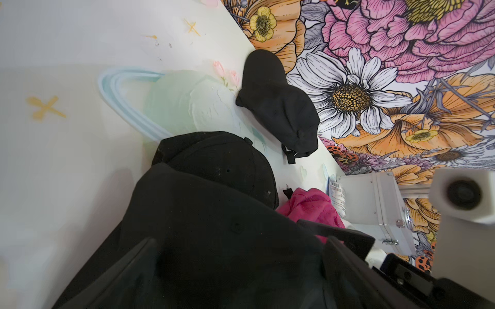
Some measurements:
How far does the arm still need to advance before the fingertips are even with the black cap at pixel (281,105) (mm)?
Approximately 243 mm.
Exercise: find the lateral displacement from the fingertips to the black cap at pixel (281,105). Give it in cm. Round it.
Something like 7 cm to the right.
